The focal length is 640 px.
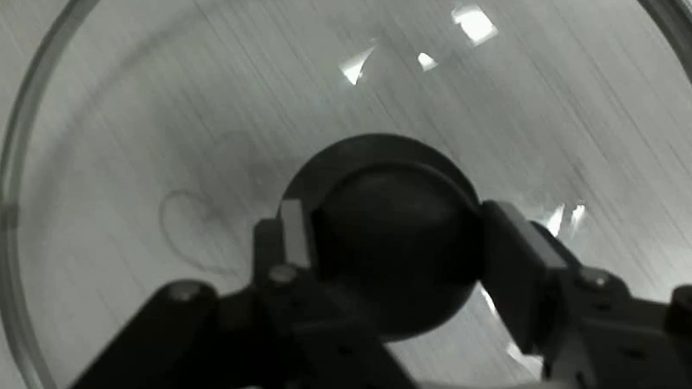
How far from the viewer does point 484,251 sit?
0.559 feet

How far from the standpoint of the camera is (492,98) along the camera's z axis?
0.900ft

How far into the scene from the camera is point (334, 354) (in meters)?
0.099

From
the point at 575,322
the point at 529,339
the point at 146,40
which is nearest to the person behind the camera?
the point at 575,322

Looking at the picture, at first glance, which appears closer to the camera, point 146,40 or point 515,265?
point 515,265

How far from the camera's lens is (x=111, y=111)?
0.887 feet

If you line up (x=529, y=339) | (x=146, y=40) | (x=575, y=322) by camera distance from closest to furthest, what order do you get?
(x=575, y=322)
(x=529, y=339)
(x=146, y=40)

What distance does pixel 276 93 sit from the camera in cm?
27.3

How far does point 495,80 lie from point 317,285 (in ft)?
0.577

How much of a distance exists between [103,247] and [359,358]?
0.670 feet

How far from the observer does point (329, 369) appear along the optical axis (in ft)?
0.314

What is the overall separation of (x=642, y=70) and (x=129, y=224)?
0.735 ft

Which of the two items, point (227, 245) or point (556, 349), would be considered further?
point (227, 245)

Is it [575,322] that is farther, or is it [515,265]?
[515,265]

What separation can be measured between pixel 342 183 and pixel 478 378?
143mm

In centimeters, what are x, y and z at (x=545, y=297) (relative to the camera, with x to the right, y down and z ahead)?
(4.1, 2.1, 13.7)

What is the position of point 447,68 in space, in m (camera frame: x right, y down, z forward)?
(0.042, -0.054, 0.274)

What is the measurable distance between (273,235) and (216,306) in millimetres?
36

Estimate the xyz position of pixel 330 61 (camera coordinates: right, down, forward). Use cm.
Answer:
(-0.7, -5.7, 27.3)

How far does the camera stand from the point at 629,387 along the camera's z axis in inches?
3.81

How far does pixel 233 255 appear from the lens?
0.901ft

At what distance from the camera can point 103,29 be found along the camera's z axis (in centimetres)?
26.9

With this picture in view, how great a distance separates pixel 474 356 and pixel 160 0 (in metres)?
0.202
